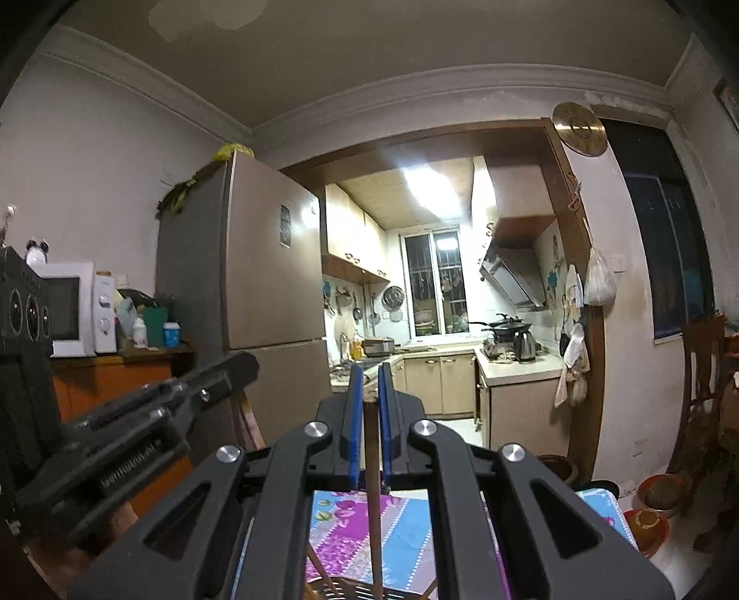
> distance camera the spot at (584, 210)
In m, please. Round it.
1.03
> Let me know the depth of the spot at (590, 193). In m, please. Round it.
1.02
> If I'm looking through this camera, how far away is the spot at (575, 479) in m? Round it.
1.04
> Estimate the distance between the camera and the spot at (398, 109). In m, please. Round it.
1.34
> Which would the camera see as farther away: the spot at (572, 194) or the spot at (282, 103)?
spot at (282, 103)
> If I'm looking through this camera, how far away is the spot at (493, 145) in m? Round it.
1.33
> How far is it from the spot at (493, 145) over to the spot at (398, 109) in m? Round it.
0.58
